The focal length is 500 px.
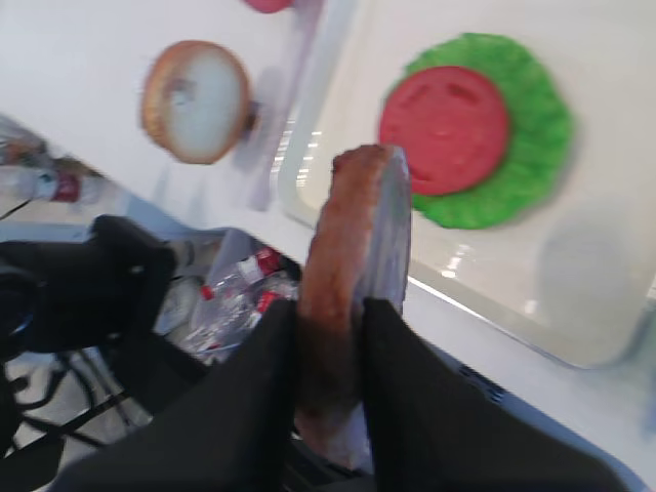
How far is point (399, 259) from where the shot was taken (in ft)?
0.474

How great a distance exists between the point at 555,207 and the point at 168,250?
34.0 cm

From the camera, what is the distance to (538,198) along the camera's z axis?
29.5 centimetres

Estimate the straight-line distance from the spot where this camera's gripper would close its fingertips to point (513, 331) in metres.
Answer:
0.224

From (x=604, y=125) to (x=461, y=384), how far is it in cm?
27.1

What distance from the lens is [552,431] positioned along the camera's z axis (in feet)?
1.013

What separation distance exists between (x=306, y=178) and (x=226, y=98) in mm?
87

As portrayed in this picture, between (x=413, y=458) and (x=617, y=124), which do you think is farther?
(x=617, y=124)

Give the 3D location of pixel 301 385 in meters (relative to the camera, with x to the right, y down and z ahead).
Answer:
(-0.006, 0.034, 0.109)

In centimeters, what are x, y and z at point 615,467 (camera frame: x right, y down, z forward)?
(16.4, 13.7, 29.0)

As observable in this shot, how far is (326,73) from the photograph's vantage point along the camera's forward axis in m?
0.382

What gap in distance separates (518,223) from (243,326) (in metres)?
0.286

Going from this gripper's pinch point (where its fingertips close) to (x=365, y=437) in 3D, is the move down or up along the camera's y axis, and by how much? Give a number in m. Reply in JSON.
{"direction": "down", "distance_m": 0.025}

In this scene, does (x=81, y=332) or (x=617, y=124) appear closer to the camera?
(x=617, y=124)

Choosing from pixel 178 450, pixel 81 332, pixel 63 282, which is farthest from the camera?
pixel 81 332

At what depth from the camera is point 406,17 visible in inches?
14.13

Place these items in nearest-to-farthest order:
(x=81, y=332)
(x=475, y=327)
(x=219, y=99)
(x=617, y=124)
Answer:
(x=617, y=124) < (x=475, y=327) < (x=219, y=99) < (x=81, y=332)

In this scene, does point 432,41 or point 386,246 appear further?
point 432,41

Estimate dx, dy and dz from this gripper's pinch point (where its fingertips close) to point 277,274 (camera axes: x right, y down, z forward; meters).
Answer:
(-0.048, 0.015, 0.330)

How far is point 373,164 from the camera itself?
11.8 cm

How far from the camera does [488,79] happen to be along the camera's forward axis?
0.312 m

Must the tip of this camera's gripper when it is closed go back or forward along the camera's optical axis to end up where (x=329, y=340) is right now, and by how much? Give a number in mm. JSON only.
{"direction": "back", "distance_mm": 20}

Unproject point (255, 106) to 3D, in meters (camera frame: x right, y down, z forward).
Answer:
(-0.064, -0.105, 0.425)

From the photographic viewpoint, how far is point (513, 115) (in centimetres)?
30.3

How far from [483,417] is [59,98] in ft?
2.002

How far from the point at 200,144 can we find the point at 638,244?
0.300 m

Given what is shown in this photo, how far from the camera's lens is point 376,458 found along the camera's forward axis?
10.1cm
